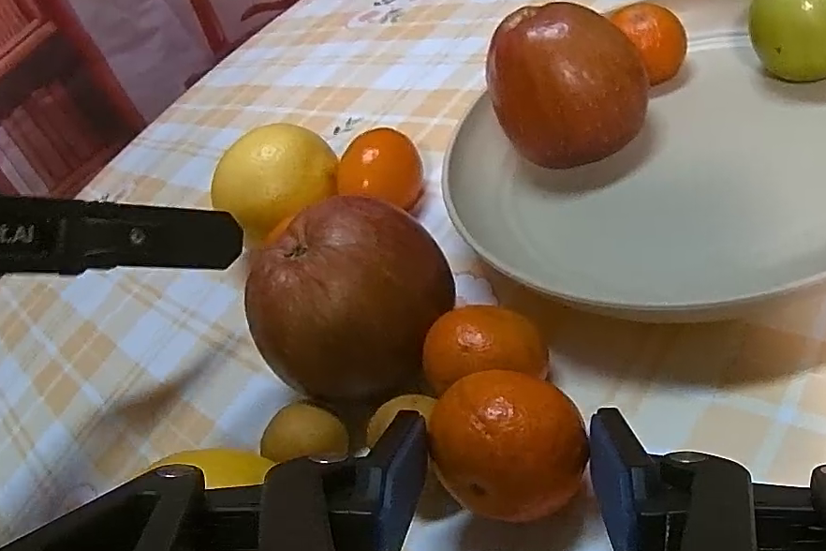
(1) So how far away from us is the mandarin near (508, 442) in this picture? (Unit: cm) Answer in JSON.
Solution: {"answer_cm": 13.3}
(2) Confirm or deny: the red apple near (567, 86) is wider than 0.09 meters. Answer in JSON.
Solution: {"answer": false}
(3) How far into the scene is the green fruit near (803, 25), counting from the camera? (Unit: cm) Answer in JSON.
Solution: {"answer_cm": 24.1}
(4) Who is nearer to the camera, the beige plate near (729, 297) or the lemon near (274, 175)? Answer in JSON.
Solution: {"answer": "beige plate"}
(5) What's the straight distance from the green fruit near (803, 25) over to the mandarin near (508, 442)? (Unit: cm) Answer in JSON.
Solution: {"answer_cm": 20.1}
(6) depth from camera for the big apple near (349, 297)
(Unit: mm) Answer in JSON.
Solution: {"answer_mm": 196}
